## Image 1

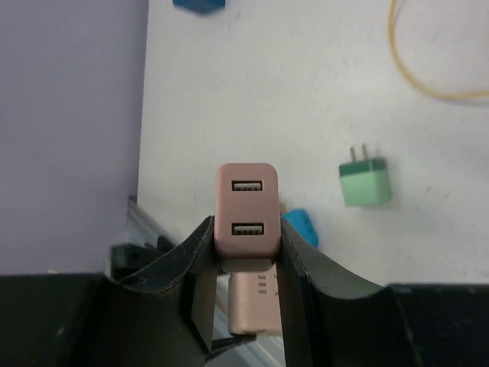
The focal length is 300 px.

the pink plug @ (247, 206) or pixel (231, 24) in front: pink plug @ (247, 206)
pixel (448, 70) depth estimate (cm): 25
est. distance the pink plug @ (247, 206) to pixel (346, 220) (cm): 25
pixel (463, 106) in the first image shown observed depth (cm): 25
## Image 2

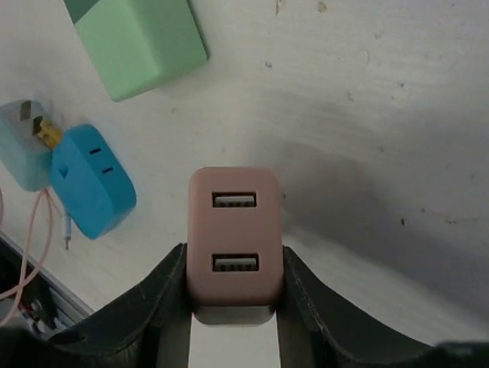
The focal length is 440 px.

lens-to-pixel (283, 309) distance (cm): 9
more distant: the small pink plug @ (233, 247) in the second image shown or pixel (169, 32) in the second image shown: pixel (169, 32) in the second image shown
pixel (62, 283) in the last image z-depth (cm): 41
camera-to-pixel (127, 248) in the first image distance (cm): 24
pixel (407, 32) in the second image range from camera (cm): 11
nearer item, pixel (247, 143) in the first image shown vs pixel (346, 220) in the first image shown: pixel (346, 220) in the first image shown
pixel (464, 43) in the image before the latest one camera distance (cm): 24
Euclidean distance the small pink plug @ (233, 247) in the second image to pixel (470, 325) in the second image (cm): 8
